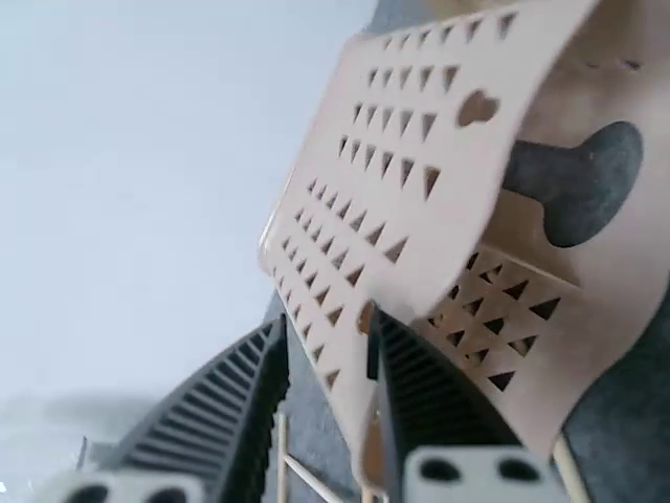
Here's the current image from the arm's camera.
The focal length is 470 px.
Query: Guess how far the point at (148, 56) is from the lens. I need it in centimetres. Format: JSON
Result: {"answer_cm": 45.5}
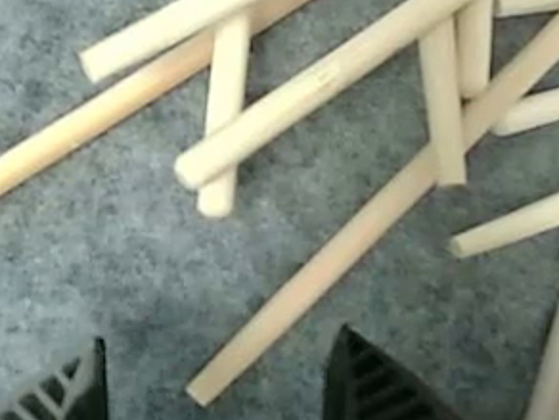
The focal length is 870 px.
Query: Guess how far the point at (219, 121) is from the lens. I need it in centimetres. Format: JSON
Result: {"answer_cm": 11.1}
